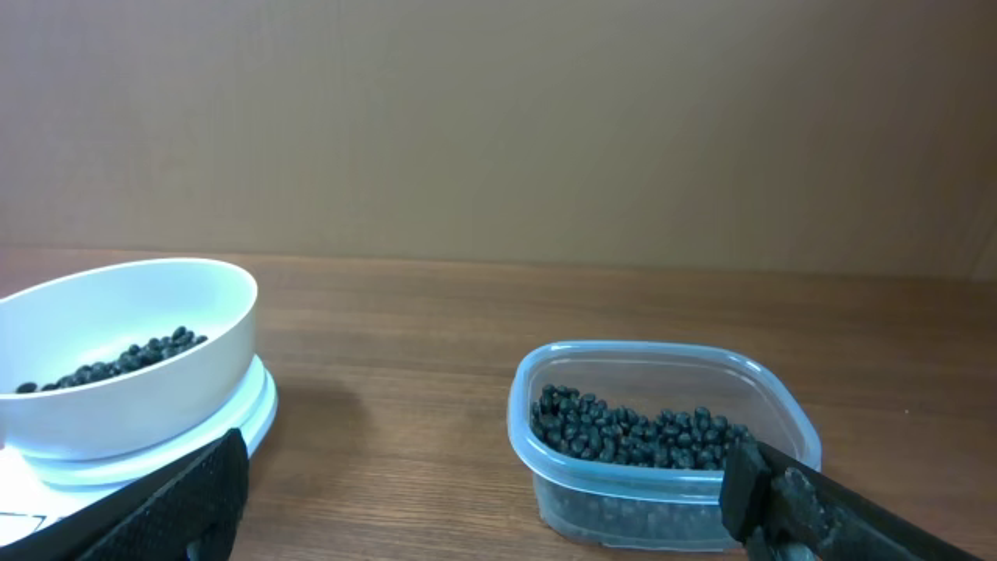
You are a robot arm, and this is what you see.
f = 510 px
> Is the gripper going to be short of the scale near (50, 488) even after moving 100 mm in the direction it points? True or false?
true
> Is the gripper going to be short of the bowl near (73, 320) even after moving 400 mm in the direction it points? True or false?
false
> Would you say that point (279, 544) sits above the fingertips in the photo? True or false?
False.
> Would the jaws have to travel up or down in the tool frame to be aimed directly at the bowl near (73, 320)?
Move down.
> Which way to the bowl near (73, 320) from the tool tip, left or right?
The answer is left.
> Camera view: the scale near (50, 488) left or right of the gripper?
Hmm, left.
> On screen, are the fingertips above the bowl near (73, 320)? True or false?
False.
